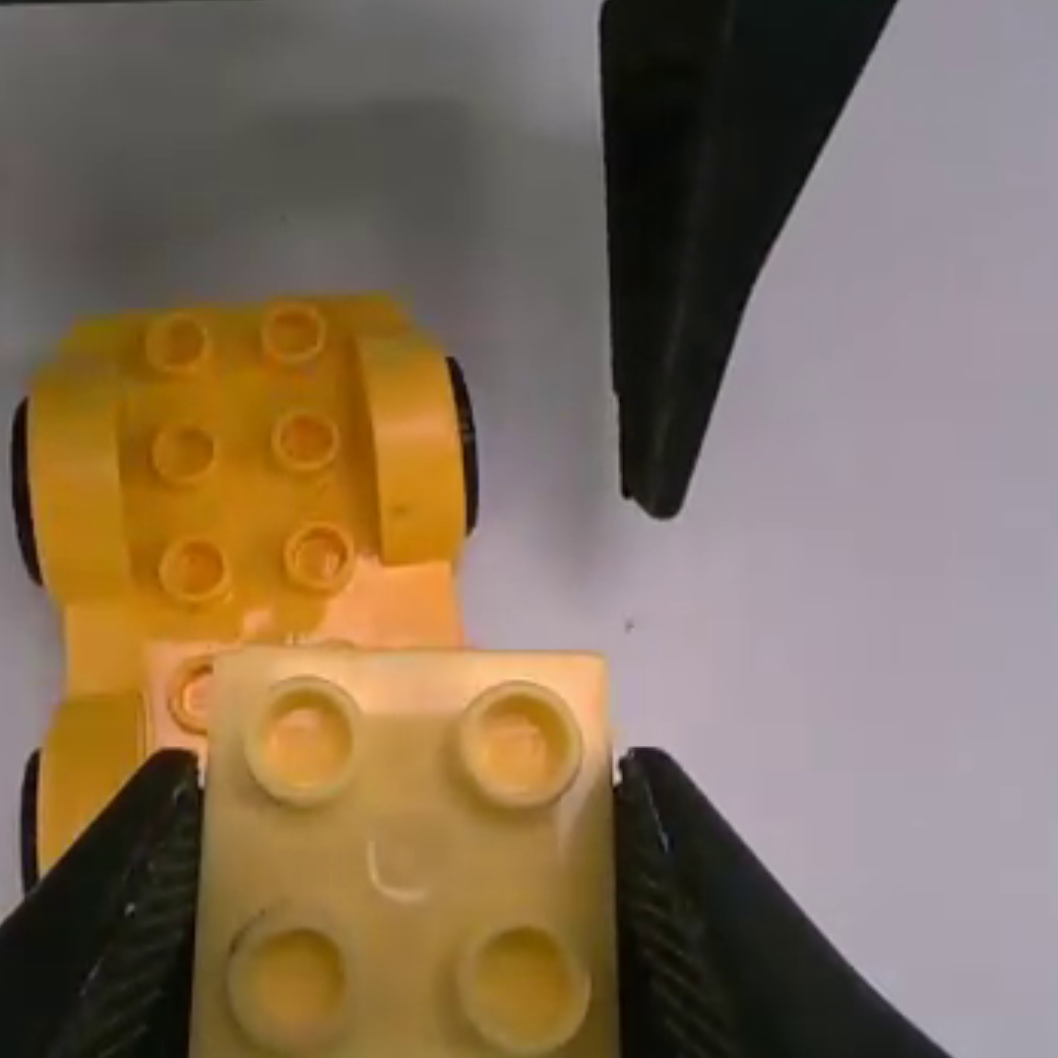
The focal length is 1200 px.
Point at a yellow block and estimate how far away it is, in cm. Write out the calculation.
Location: (410, 885)
Edge pixels: (202, 881), (611, 881)
Apparent size = 611 - 202 = 409 px
True size ~ 3.1 cm
Depth = focal length * true size / apparent size = 1200 * 3.1 / 409 = 9.1 cm
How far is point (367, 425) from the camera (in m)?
0.159
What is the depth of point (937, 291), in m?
0.207
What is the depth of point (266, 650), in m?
0.096
